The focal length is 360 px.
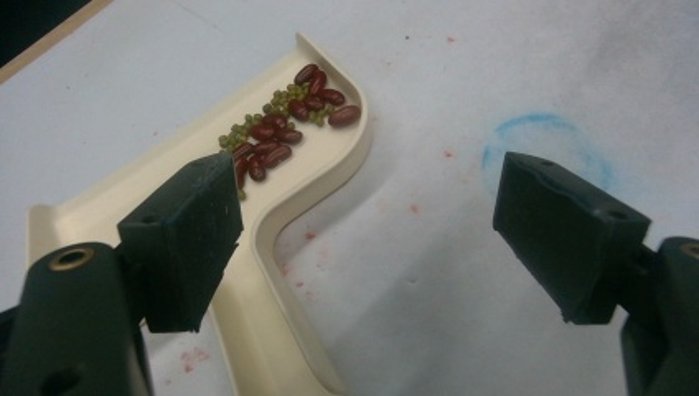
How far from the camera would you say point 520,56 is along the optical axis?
169 millimetres

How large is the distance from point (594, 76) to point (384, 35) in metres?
0.11

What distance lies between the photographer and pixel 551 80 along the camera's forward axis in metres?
0.16

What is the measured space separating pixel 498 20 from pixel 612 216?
15.2 cm

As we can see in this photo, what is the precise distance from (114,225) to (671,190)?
24.8 centimetres

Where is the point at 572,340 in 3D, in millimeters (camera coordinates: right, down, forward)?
(70, 44, 111)

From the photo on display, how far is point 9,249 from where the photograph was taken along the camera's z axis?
8.12 inches

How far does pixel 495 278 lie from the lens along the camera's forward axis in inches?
4.96

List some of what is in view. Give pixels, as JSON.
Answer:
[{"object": "faint blue ring", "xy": [548, 149]}]

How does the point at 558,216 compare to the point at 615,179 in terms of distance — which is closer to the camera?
the point at 558,216

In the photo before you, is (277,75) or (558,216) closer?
(558,216)

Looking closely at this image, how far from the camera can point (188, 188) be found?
0.08m

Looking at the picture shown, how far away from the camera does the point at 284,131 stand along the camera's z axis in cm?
18.1

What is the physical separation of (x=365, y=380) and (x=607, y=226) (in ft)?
0.30

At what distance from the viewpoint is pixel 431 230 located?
14.1 centimetres

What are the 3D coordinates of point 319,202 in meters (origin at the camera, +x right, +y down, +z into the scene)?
(-0.014, 0.002, 0.160)

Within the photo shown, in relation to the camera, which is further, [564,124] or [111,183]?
[111,183]

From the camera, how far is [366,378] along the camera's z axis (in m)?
0.12
